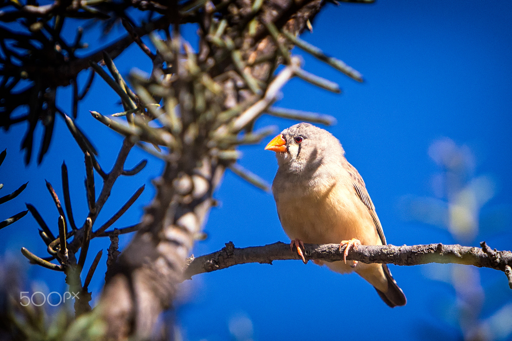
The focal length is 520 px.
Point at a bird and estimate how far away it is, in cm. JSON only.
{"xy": [327, 202], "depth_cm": 22.4}
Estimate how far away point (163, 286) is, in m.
0.10
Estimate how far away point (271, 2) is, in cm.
11.7
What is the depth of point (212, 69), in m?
0.11
